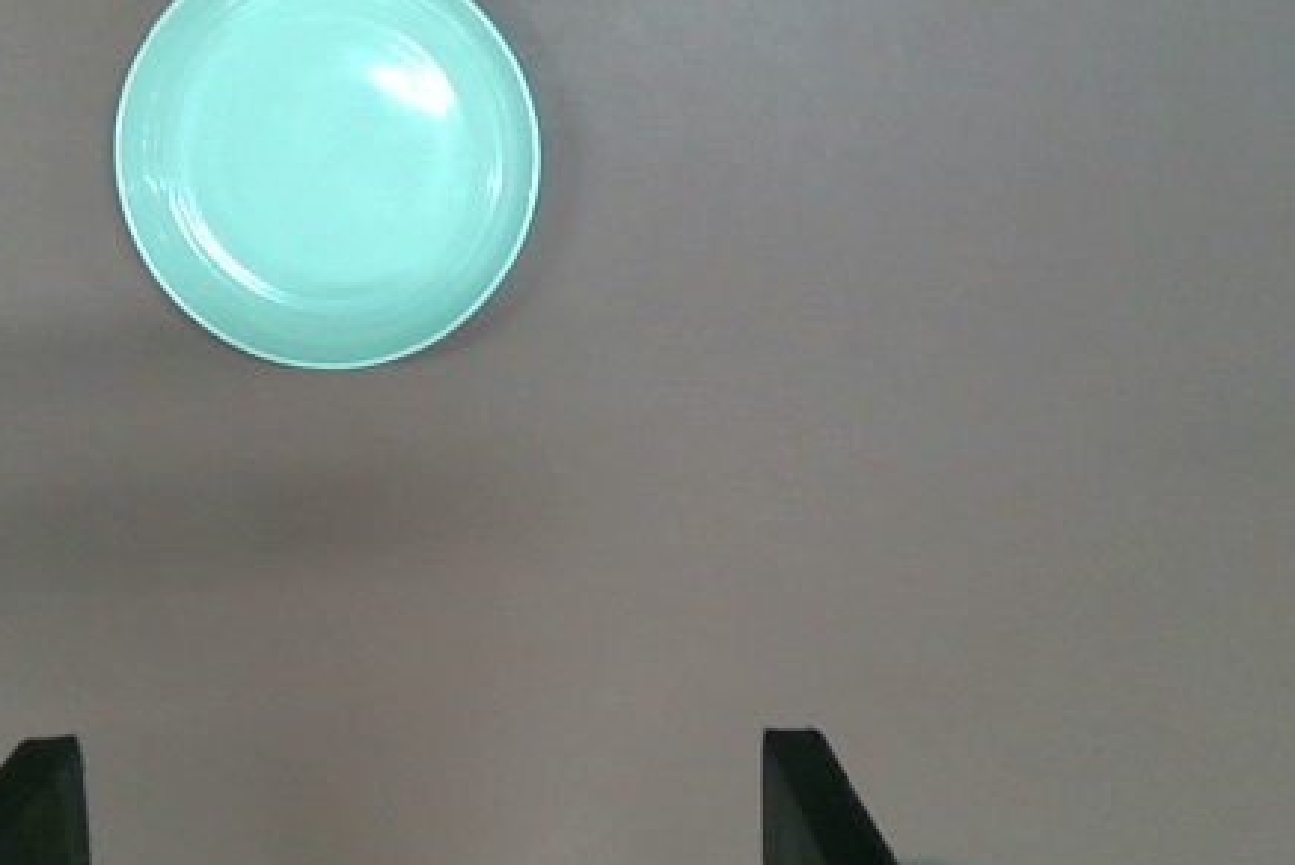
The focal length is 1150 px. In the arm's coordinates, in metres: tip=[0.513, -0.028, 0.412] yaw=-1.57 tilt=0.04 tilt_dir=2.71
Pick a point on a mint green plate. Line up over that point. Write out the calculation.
Mint green plate: at (325, 114)
Spot straight below the gripper: (482, 330)
Offset right in the image ≈ -0.074 m
Offset up in the image ≈ 0.107 m
Image right, in the arm's axes = (cos(yaw), sin(yaw)) = (cos(-1.57), sin(-1.57)) = (0.001, -1.000)
Image up, in the arm's axes = (-sin(yaw), cos(yaw)) = (1.000, 0.001)
Move = offset right · image right + offset up · image up = -0.074 · (0.001, -1.000) + 0.107 · (1.000, 0.001) = (0.107, 0.074) m
Goal = tip + move = (0.513, -0.028) + (0.107, 0.074) = (0.620, 0.046) m
Length of the move = √(0.107² + 0.074²) = 0.130 m
Lined up to begin with (within 0.02 m)? 0.130 ≥ 0.02, so no
